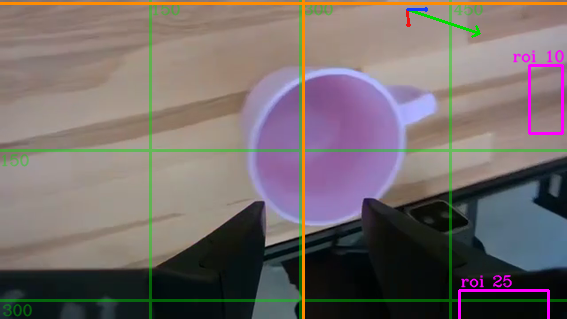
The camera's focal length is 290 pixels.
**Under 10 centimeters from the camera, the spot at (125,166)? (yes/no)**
no

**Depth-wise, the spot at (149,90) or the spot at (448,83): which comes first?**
spot at (149,90)

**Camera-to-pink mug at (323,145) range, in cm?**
24.9

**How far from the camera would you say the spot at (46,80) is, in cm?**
19.0

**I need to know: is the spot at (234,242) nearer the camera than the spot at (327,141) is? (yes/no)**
yes

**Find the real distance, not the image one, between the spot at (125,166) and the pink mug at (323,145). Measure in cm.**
16.1

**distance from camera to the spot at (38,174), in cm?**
20.8

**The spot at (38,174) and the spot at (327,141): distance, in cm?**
22.2

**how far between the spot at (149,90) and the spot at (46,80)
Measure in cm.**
6.3

